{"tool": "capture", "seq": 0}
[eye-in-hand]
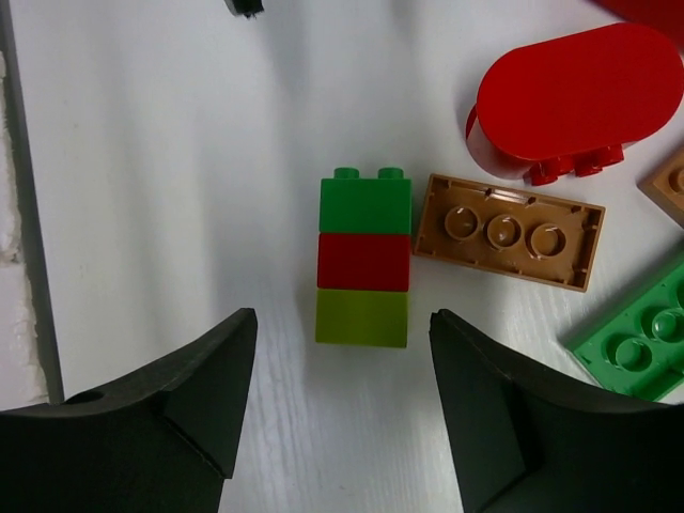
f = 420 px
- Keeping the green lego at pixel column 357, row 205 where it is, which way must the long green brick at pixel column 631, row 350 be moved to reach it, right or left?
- left
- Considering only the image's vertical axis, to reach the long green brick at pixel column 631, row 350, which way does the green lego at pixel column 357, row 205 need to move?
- down
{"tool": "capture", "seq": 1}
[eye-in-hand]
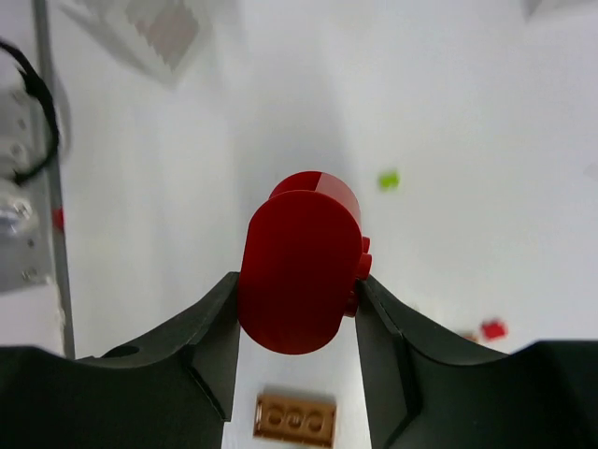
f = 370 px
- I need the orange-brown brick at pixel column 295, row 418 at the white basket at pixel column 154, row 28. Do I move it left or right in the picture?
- left
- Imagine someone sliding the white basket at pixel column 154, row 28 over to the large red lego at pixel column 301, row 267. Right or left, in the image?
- right
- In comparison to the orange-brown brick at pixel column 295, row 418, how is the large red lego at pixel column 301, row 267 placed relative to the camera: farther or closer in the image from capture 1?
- closer
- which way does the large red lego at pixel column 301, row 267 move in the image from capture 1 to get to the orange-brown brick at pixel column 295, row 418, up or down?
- down
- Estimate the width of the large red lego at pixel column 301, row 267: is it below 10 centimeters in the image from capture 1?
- yes
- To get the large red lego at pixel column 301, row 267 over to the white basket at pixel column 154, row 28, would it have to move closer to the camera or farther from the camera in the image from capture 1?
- farther
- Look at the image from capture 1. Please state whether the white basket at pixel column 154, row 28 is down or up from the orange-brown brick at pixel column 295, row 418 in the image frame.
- up
